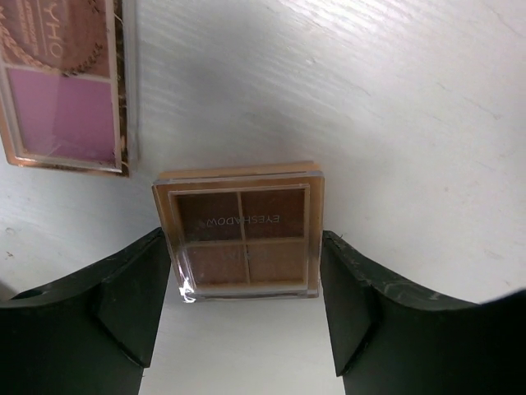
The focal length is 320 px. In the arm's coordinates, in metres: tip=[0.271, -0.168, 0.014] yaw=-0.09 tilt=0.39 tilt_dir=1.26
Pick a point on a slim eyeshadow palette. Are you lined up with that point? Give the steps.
Slim eyeshadow palette: pixel (242, 226)
Where the gripper would land: (245, 236)
Offset right in the image: about -0.001 m
Offset up in the image: about 0.013 m
Image right, in the arm's axes = (cos(yaw), sin(yaw)) = (cos(-0.09), sin(-0.09)) = (0.996, -0.090)
Image up, in the arm's axes = (-sin(yaw), cos(yaw)) = (0.090, 0.996)
Move = offset right * image right + offset up * image up = -0.001 * (0.996, -0.090) + 0.013 * (0.090, 0.996) = (0.000, 0.013) m
Target = tip + move = (0.271, -0.168) + (0.000, 0.013) = (0.271, -0.155) m
Length of the move = sqrt(0.000^2 + 0.013^2) = 0.013 m
Lined up (within 0.02 m)? 0.013 < 0.02, so yes
